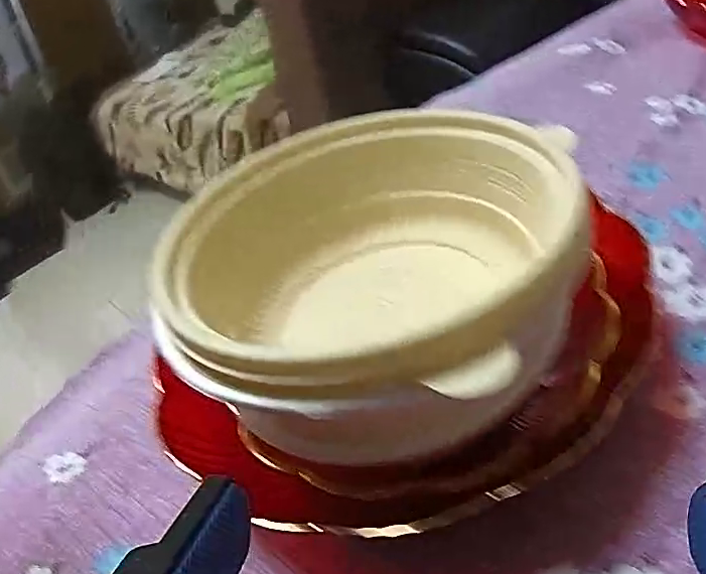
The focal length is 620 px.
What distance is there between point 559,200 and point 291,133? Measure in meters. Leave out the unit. 1.42
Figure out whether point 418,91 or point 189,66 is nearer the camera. point 418,91
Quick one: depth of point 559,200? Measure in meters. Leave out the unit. 0.18
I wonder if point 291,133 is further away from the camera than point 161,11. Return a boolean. False
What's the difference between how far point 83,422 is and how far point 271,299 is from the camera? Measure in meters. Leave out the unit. 0.05
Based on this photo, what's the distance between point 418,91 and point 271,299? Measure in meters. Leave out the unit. 1.25
